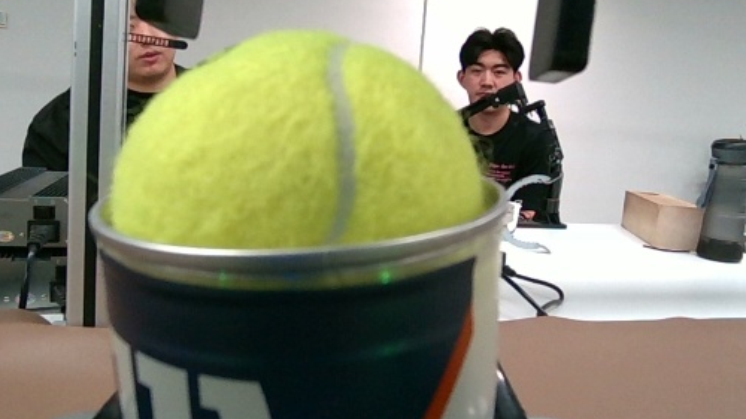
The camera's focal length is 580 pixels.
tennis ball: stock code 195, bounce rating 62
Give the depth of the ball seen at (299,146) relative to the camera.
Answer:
8.2 cm
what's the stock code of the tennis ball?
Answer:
195
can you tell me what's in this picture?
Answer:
a yellow-green tennis ball sits in the top of an open can up close, with two people, a white table, a cardboard box and a bottle in the background.
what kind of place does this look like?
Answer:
an indoor room with white walls, maybe a lab or workspace
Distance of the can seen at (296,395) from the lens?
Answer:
8.0 cm
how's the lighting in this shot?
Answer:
fairly bright and even indoor light
